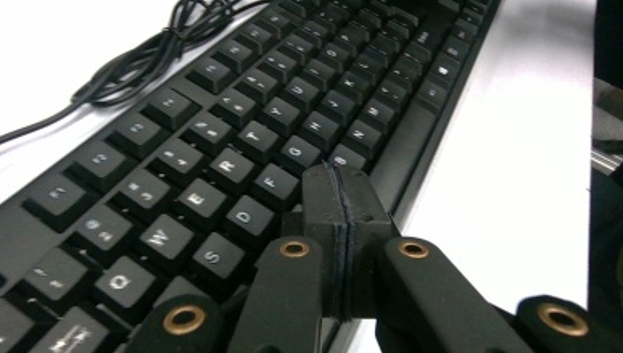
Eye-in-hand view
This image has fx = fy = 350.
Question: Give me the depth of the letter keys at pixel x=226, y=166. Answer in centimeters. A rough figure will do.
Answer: 14 cm.

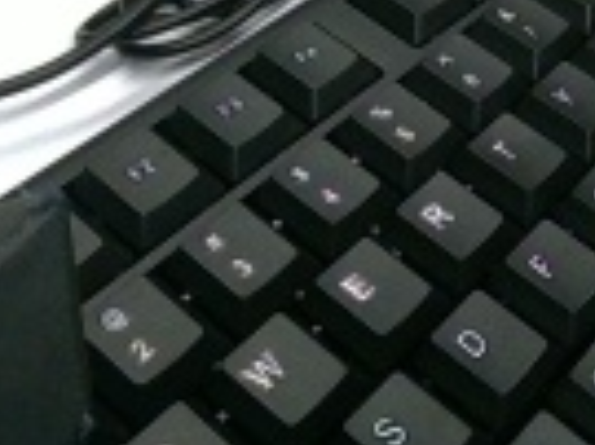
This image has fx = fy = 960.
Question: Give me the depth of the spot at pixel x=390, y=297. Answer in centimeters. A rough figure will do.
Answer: 15 cm.

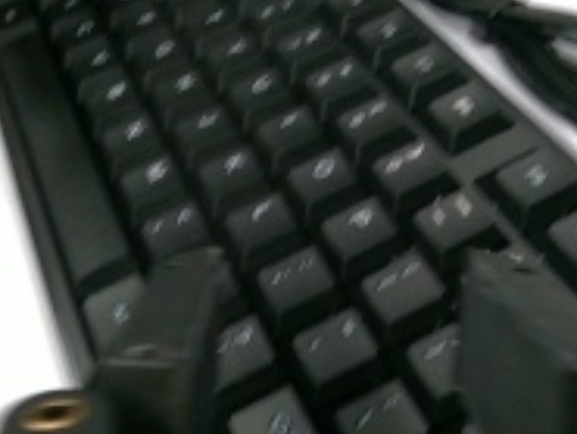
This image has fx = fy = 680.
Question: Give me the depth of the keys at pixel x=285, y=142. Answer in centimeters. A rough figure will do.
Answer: 18 cm.

